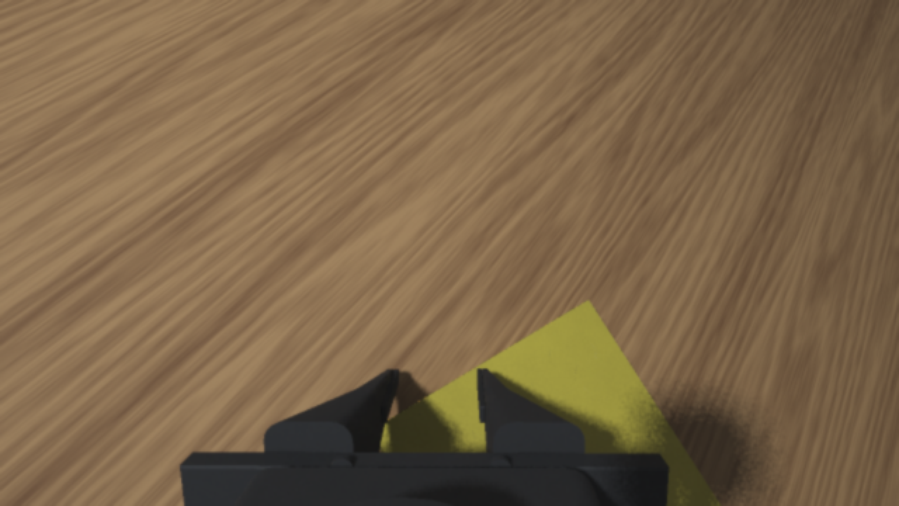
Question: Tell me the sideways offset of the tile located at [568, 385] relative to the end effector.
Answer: right by 5.1 cm

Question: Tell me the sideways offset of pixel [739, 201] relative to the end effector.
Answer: right by 16.4 cm

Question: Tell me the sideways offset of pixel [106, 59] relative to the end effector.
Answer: left by 13.9 cm

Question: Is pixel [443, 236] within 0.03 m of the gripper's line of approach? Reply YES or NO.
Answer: NO

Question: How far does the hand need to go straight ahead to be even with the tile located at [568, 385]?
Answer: 1.4 cm

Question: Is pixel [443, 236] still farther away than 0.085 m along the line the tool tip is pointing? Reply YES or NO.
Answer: NO

